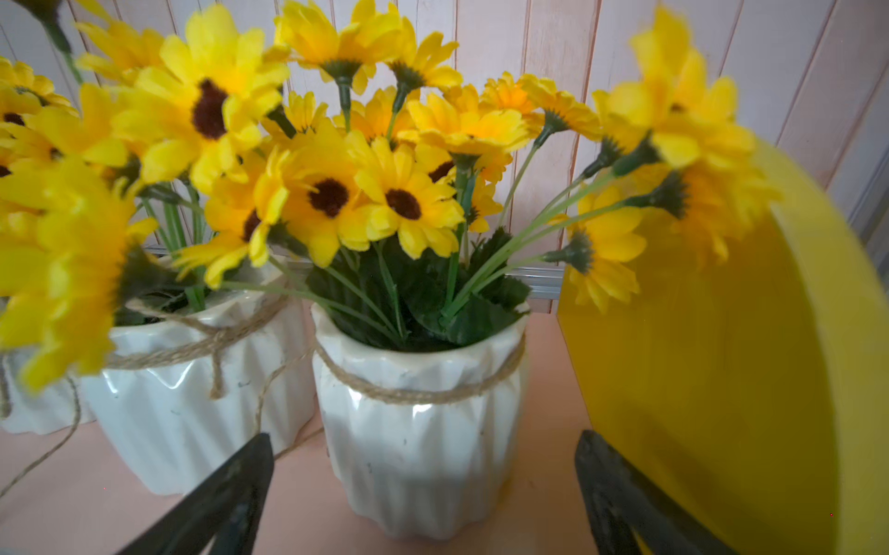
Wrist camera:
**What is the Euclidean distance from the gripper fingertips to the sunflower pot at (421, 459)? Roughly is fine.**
Looks like 11 millimeters.

